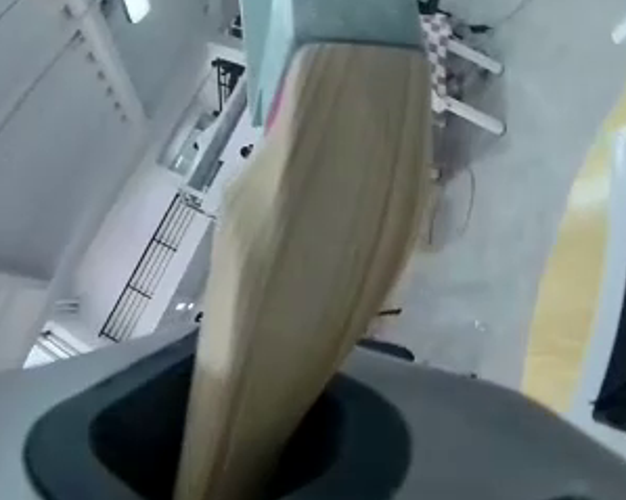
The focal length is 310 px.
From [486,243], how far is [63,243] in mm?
3566

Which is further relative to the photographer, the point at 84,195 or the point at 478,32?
the point at 84,195

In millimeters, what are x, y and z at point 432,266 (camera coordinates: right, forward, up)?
(772, 2118, -123)

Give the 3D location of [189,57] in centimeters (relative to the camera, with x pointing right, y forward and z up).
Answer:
(-151.7, 331.9, 247.0)

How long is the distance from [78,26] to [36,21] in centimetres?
38.8

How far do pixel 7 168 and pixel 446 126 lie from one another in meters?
3.472

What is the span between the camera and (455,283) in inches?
71.64

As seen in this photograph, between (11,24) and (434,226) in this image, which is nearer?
(11,24)

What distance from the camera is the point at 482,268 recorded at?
1.641m

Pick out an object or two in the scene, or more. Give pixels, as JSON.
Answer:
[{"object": "handle", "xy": [304, 252]}]

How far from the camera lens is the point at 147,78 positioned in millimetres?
2704

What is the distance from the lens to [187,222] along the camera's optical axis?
6.477 meters

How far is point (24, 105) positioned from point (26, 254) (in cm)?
143.3

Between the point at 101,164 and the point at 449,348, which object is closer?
the point at 449,348

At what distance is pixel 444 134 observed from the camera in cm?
252.3

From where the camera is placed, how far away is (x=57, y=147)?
6.297 ft

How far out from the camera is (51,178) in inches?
79.52

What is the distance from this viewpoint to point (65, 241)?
2630mm
